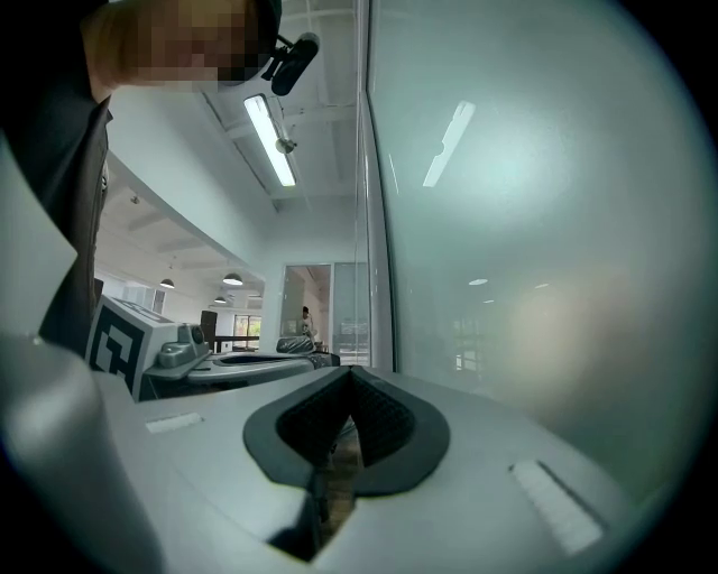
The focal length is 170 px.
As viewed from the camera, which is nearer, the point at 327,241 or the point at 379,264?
the point at 379,264

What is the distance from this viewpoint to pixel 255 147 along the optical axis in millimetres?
1927

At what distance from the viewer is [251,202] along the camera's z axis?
256.4cm

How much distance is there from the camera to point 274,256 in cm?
313.2

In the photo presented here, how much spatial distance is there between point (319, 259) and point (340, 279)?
554 mm

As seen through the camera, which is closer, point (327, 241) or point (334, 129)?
point (334, 129)

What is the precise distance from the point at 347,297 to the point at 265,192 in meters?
2.616

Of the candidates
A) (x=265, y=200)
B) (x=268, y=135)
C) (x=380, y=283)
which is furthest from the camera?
(x=265, y=200)

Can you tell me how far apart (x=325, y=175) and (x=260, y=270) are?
85.12 inches

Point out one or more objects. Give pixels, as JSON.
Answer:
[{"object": "door", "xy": [540, 279]}]

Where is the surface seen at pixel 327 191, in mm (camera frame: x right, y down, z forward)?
(-527, -1763, 2948)

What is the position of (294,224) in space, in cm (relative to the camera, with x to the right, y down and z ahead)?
(-121.1, -119.8, 319.6)

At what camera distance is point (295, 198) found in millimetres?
3276

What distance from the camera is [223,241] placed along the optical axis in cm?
207.0

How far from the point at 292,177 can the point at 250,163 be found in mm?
1168

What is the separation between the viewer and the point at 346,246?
2.990 m

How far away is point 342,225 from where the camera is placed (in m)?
3.072

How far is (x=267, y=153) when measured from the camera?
1511mm
